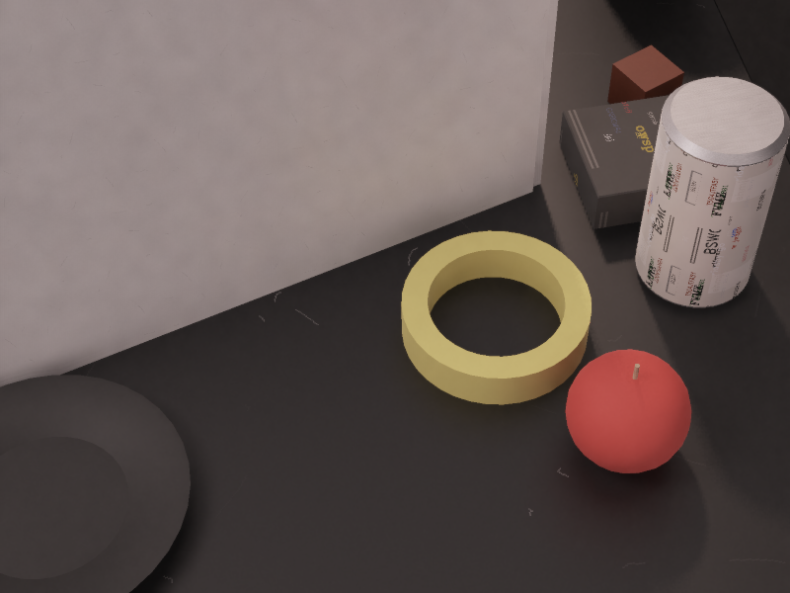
hey which is further back, the cube at 643,76 or the can at 710,190 the cube
i need the depth for the surface at 736,63
Measure in cm. 92.2cm
How far is the surface at 19,425 from me, looking through this camera? Measure in cm. 73.5cm
i need the depth for the surface at 269,131
Measure in cm. 70.9cm
The surface at 603,362 — depth? Measure in cm. 70.0cm
Can you tell if the surface at 419,302 is more than 100cm away from the camera? no
Judging from the image, how far is the surface at 419,302 from the surface at 269,131? Measure in cm. 13.0cm
